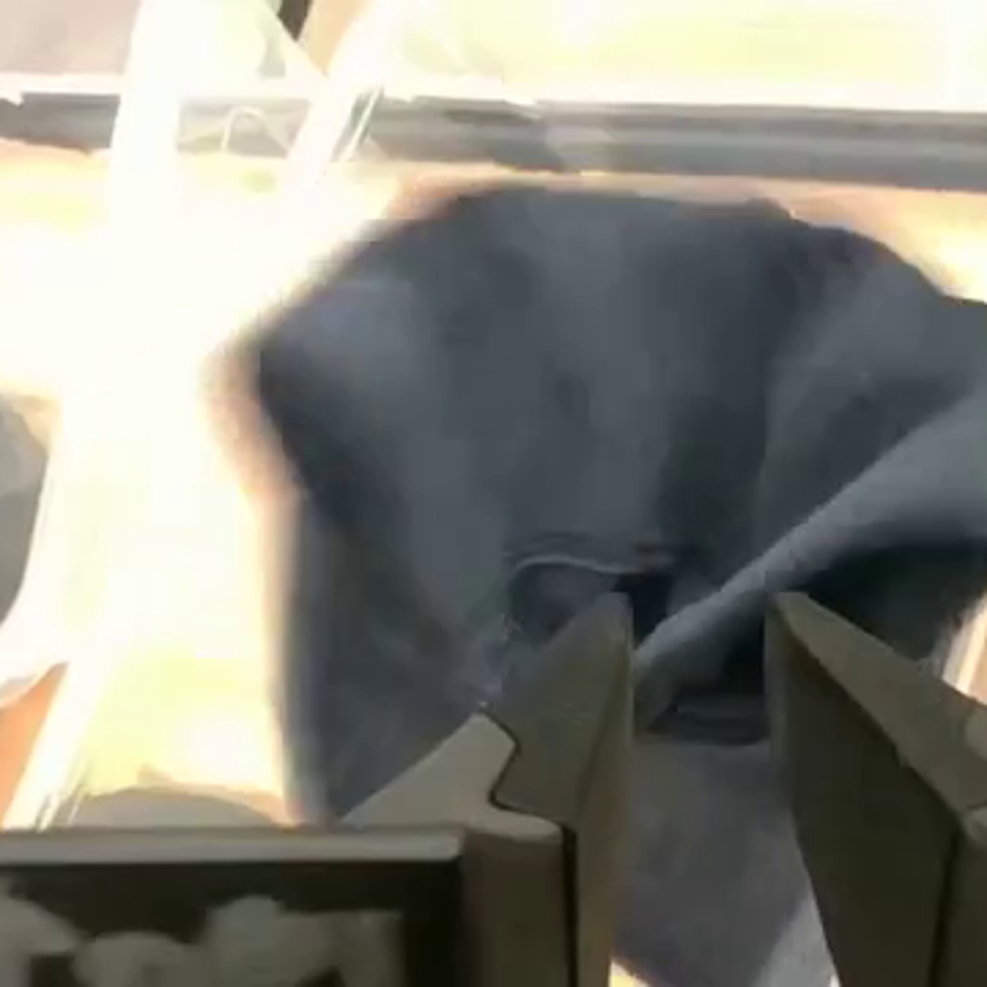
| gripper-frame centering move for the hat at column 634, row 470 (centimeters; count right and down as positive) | (-0.9, 2.0) |
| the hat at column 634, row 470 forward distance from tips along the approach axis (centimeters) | 12.3 |
